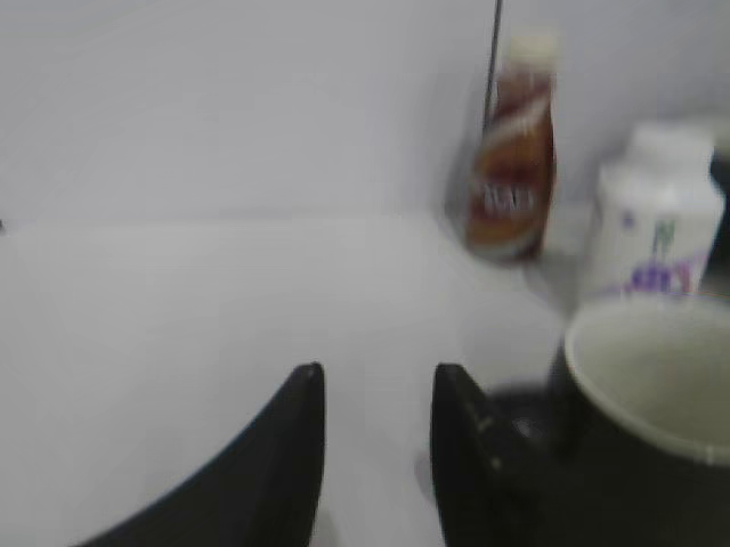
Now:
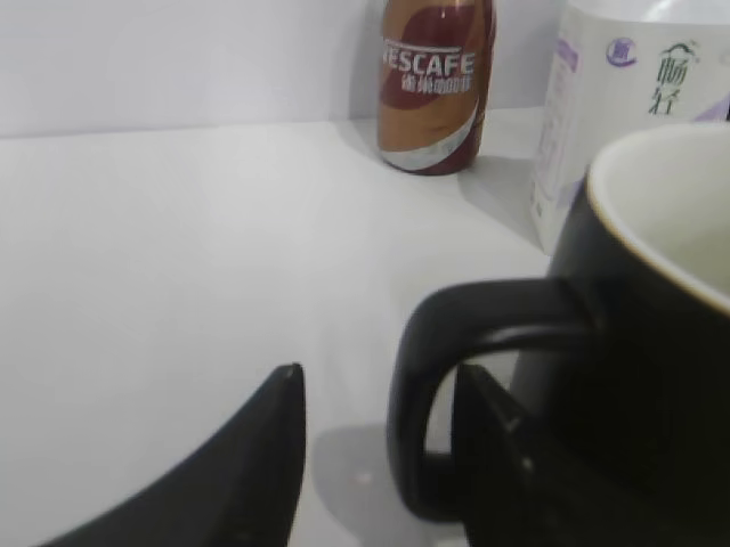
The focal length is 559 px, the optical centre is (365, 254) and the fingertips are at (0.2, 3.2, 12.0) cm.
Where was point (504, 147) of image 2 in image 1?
[564, 242]
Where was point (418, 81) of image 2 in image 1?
[495, 202]
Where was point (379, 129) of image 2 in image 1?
[466, 226]
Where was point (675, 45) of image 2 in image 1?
[665, 220]
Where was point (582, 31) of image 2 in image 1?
[606, 200]
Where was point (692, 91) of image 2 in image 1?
[678, 245]
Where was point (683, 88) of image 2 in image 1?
[672, 244]
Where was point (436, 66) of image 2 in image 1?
[509, 195]
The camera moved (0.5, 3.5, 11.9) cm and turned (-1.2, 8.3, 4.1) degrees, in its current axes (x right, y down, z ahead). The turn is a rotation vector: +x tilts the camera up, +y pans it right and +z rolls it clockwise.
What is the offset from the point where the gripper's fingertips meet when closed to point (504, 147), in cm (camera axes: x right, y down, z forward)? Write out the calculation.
Same point in image 1: (564, 242)
Lens distortion: small
Corrected for the turn = (564, 242) rotated by (1.2, -8.3, -4.1) degrees = (475, 220)
Parallax in y = 220 − 147 = 73 px
Pixels from centre = 220 − 254 = -34 px
Depth = (focal length × move down − pixels from centre × move ahead) / parallax = (559 × 3.5 − (-34) × 11.9) / 73 = (1956.5 − (-404.6)) / 73 = 2361.1 / 73 = 32.3 cm
Right of the camera = (x − centre x) × depth / focal length = (504 − 365) × 32.3 / 559 = 8.0 cm
Down from the camera = (y − centre y) × depth / focal length = (147 − 254) × 32.3 / 559 = -6.2 cm
Offset = (right, down, depth) − fingertips = (8.0, -6.2, 32.3) − (0.2, 3.2, 12.0) = (7.8, -9.4, 20.3) cm
Would closing now pinch that exact spot? no
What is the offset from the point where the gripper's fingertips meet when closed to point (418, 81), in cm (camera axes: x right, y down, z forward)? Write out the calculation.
Same point in image 1: (495, 202)
Lens distortion: small
Corrected for the turn = (495, 202) rotated by (1.2, -8.3, -4.1) degrees = (408, 185)
Parallax in y = 185 − 81 = 104 px
Pixels from centre = 185 − 254 = -69 px
Depth = (focal length × move down − pixels from centre × move ahead) / parallax = (559 × 3.5 − (-69) × 11.9) / 104 = (1956.5 − (-821.1)) / 104 = 2777.6 / 104 = 26.7 cm
Right of the camera = (x − centre x) × depth / focal length = (418 − 365) × 26.7 / 559 = 2.5 cm
Down from the camera = (y − centre y) × depth / focal length = (81 − 254) × 26.7 / 559 = -8.3 cm
Offset = (right, down, depth) − fingertips = (2.5, -8.3, 26.7) − (0.2, 3.2, 12.0) = (2.3, -11.5, 14.7) cm
Would closing now pinch that exact spot? no
